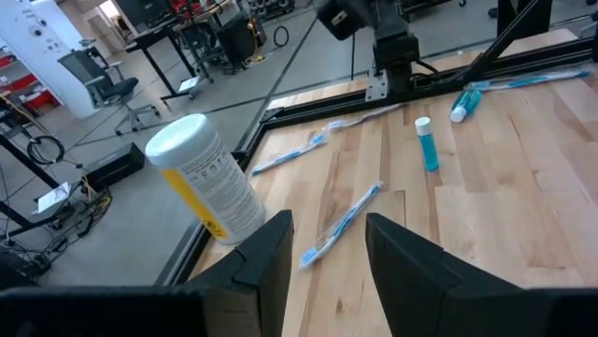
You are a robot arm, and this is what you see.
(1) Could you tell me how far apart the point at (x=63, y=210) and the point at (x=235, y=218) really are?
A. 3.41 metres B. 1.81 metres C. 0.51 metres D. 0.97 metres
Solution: A.
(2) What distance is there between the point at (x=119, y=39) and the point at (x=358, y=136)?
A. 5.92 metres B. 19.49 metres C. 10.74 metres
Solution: A.
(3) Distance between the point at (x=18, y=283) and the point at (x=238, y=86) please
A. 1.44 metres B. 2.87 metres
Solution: B.
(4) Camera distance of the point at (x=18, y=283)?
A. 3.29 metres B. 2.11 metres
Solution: B.
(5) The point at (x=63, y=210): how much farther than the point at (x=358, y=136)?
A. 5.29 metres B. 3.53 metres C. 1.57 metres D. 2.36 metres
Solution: D.
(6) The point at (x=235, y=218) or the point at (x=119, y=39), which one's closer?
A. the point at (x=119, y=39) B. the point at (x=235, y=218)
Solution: B.
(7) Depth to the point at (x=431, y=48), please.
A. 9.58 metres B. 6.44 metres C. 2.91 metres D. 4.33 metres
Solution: C.
